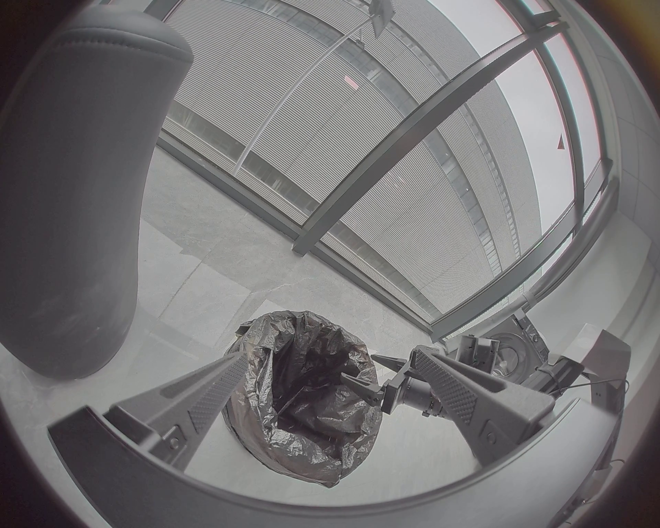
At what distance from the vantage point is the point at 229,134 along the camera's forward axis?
0.61 meters

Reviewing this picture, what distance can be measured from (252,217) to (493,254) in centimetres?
159.8

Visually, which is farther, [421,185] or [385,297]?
[385,297]

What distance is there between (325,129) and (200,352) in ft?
2.87

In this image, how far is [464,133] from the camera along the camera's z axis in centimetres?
59.3

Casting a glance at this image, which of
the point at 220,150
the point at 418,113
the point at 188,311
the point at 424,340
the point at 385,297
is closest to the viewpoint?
the point at 188,311

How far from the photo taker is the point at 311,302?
688 mm

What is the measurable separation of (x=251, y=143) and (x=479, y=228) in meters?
1.34

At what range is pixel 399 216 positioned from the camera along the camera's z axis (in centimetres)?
85.8

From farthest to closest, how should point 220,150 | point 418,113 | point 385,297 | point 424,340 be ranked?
point 424,340
point 385,297
point 220,150
point 418,113

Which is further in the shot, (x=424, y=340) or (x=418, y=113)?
(x=424, y=340)

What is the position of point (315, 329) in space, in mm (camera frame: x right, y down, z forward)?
(-24, 100, 267)

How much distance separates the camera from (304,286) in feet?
2.36

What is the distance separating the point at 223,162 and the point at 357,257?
0.85 m

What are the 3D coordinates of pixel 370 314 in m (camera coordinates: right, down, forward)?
(0.213, 0.272, 0.956)

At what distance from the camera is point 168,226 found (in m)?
0.42

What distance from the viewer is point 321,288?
79.6 cm

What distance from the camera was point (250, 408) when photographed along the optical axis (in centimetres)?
13.4

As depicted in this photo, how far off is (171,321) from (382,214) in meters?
0.90

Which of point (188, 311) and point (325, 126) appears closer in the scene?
point (188, 311)

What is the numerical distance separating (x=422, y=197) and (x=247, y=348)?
3.052 feet

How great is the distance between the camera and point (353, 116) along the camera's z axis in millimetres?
607

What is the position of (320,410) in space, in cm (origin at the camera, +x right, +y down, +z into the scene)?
(-1.9, 25.7, 25.9)
